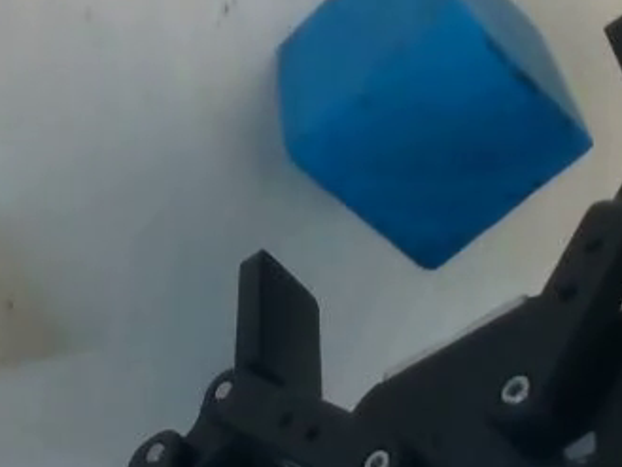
Question: Please report the distance between the lens and the point at x=148, y=396. No need to be exact.
Answer: Around 353 mm.

Question: In this picture, how far from the camera is the point at x=101, y=384? No need to be exact.
Answer: Around 349 mm.

Question: Find the real distance, not the image one, between the blue block near x=428, y=82 and the point at x=231, y=254. No need to be exact.
Answer: Around 103 mm.

Question: What depth does the camera see the blue block near x=428, y=82 at? No need to be exact.
Answer: Around 240 mm.

Question: What's the length of the vector from the point at x=148, y=396 to the point at x=241, y=207? No need to be exact.
Answer: Around 76 mm.

Question: How far does the point at x=120, y=222 lie from the point of view of this shot? No need to be exact.
Answer: Around 315 mm.

Question: Give me the range from the camera to the point at x=241, y=207. No need to be exact.
Answer: Around 315 mm.

Question: How far into the scene is the point at x=301, y=239, counting from the camera? No need to be exact.
Answer: Around 323 mm.

